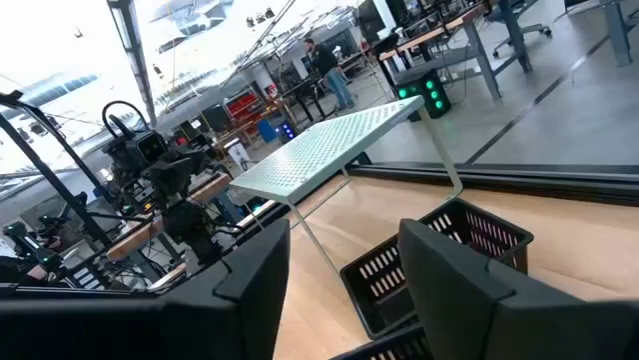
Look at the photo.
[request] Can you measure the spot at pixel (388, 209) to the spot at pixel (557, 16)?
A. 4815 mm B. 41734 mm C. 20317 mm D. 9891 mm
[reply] A
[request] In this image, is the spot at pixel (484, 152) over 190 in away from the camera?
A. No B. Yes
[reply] A
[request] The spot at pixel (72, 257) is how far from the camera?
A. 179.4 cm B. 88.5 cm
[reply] A
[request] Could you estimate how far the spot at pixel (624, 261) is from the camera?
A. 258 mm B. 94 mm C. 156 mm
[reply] A
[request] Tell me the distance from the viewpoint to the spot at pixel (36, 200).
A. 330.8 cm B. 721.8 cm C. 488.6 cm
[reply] A
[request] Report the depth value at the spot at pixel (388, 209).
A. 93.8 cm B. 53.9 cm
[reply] B
